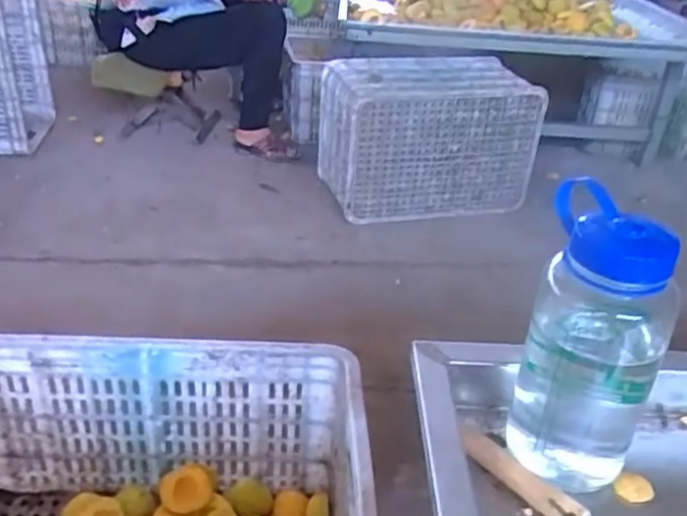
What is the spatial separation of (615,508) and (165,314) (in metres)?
1.13

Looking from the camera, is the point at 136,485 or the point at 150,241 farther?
the point at 150,241

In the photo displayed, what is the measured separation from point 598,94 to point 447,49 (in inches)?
24.76

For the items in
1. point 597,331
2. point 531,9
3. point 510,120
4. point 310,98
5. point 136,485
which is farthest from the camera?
point 310,98

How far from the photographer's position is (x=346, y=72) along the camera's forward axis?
5.339ft

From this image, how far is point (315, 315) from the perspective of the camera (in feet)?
4.91

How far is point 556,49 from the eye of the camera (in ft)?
5.70

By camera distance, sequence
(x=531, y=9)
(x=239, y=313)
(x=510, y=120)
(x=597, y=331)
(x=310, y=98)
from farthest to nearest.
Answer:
(x=310, y=98) > (x=531, y=9) > (x=510, y=120) > (x=239, y=313) > (x=597, y=331)

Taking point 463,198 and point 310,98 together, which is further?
point 310,98

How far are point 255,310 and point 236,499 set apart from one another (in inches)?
24.10

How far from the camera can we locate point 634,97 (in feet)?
6.89

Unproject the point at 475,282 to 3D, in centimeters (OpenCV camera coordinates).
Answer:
(30.4, 5.5, 153.3)

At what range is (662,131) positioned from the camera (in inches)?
82.84

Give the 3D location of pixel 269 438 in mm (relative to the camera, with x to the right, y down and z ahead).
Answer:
(-101, 249, 913)

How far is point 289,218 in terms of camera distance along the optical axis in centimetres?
173.8

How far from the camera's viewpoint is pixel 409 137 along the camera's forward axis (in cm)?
160.4

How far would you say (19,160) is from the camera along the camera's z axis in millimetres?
1844

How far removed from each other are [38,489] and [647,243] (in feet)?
2.86

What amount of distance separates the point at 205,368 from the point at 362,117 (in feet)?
2.92

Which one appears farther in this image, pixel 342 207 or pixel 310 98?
pixel 310 98

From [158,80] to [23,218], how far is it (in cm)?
56.4

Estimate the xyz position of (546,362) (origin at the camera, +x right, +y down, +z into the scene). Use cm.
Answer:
(16.2, 8.4, 53.6)

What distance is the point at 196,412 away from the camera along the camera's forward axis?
34.52 inches
